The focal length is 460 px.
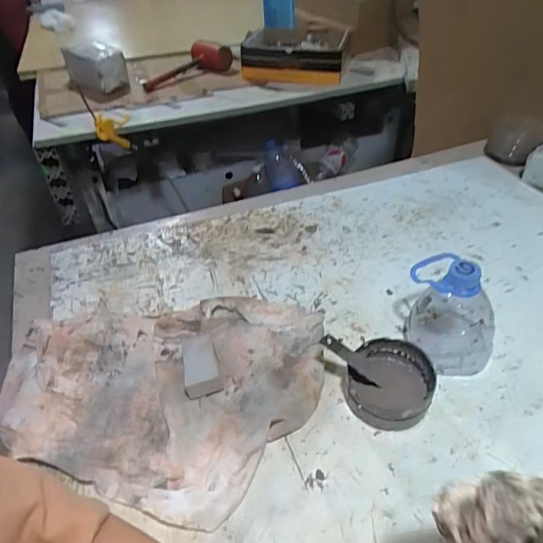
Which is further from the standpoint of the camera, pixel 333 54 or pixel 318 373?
pixel 333 54

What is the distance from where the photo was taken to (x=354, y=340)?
1.895 feet

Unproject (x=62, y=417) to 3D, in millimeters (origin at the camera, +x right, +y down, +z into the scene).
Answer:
(-228, 159, 498)

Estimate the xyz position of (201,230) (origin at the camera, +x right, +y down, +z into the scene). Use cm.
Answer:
(-11.7, -6.8, 76.7)

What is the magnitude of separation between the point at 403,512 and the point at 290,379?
166 millimetres

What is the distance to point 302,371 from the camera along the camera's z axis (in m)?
0.511

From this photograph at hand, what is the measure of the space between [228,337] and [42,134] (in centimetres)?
103.0

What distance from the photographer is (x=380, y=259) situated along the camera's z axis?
2.254 ft

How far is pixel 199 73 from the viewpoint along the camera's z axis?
161.4cm

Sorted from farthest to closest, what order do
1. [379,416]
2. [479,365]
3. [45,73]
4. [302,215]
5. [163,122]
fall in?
[45,73] > [163,122] > [302,215] > [479,365] > [379,416]

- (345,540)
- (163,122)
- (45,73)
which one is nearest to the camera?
(345,540)

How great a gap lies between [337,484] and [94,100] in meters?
1.425

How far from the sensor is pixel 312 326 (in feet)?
1.846

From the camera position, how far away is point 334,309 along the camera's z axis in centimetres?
61.7

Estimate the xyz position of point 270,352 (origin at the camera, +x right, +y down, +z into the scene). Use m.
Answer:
(-0.001, 0.095, 0.537)

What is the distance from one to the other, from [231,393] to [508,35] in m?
0.854

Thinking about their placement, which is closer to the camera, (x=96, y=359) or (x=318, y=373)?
(x=318, y=373)

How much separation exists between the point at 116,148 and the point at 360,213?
1707 millimetres

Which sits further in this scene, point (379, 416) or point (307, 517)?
point (379, 416)

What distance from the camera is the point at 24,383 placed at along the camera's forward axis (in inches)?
20.45

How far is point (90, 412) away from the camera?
1.655 feet

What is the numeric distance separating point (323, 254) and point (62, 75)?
1482 mm

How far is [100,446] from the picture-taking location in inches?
18.36
